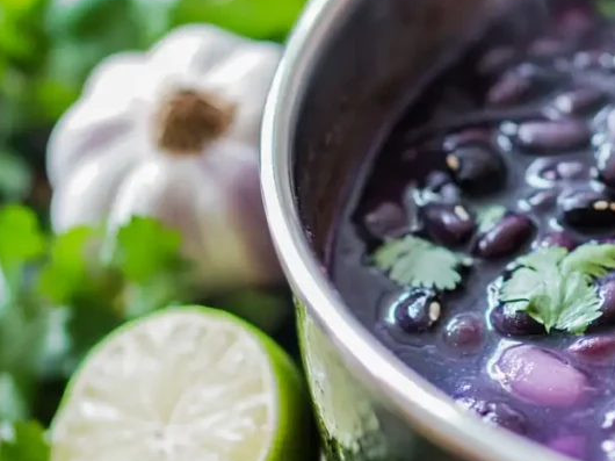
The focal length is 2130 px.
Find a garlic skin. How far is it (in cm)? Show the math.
Pixel: (174, 151)
Edges: (137, 53), (226, 289)
Apparent size = √((226 - 137)² + (289 - 53)²) = 252 px
Physical size ≈ 5.0 cm
Distance from the camera = focal length · physical size / apparent size = 2130 · 5.0 / 252 = 42.3 cm
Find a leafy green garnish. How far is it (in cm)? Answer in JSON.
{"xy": [559, 286], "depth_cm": 34.4}
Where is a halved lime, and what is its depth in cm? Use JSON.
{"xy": [186, 447], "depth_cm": 35.6}
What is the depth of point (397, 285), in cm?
35.6
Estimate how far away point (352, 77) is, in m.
0.382
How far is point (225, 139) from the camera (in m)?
0.421
